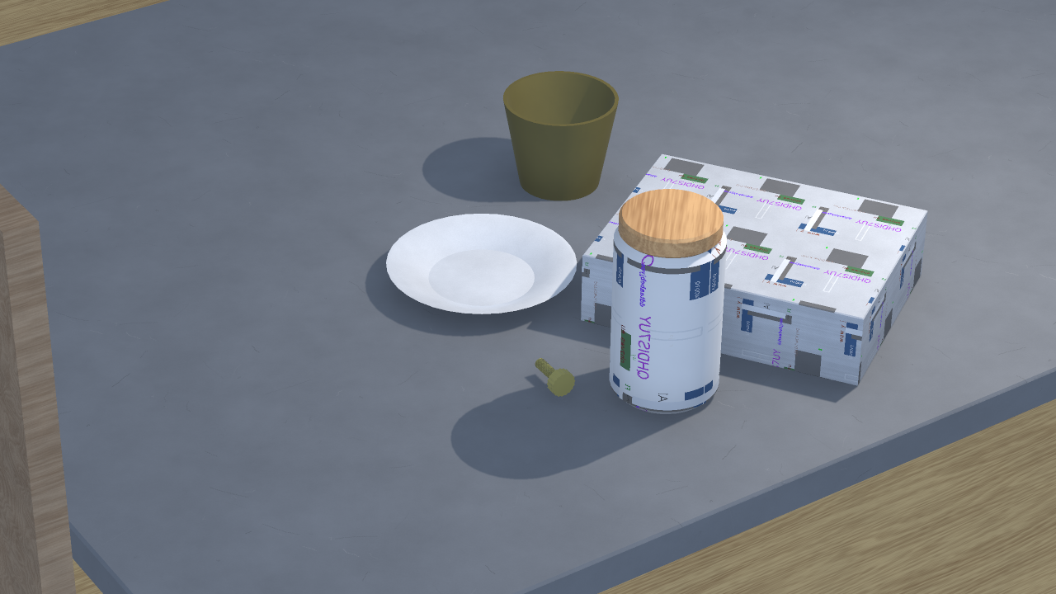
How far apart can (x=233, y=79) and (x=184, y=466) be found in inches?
22.20

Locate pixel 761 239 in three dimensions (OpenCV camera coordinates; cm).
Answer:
(17.3, -4.2, 202.6)

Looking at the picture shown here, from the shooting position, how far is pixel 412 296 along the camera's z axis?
79.97 inches

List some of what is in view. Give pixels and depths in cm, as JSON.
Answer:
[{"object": "cup", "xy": [560, 132], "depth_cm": 213.7}, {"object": "jar", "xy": [667, 301], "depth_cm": 187.8}]

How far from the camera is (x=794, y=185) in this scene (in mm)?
2094

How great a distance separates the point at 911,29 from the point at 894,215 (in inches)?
17.04

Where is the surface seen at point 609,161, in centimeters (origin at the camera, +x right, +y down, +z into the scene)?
(6.6, -11.1, 224.0)

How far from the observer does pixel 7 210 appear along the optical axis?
4.635ft

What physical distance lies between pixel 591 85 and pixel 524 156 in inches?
3.41

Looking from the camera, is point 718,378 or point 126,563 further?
point 718,378

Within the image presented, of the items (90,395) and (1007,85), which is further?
(1007,85)

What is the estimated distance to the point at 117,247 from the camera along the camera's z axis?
2118 millimetres

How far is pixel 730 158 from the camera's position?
88.39 inches

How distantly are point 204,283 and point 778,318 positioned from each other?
44.0 centimetres

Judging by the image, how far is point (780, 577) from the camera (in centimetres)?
284.7

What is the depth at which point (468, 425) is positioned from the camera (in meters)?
1.922

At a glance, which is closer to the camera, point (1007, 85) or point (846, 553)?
point (1007, 85)

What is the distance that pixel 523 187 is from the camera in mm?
2199
